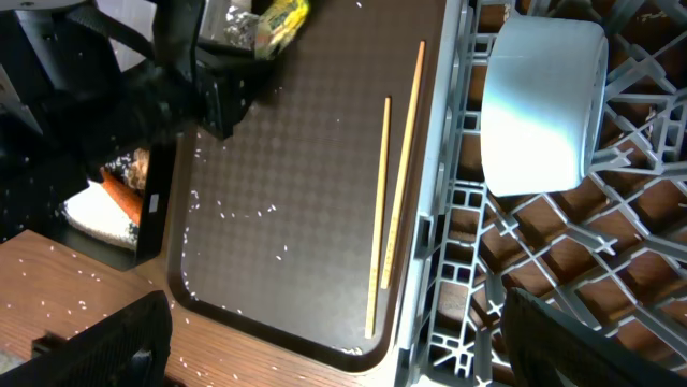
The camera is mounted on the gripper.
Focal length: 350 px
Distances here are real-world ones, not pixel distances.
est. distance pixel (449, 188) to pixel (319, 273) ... 16.6 cm
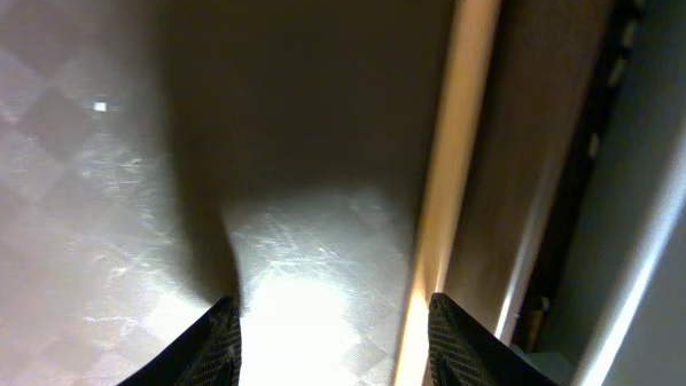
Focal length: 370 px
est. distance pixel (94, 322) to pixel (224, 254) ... 4.0 cm
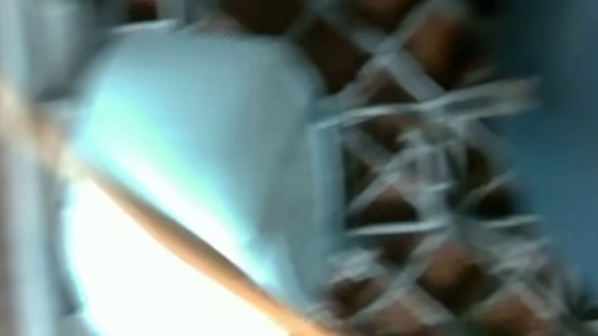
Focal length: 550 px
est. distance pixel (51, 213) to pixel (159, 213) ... 6.1 cm
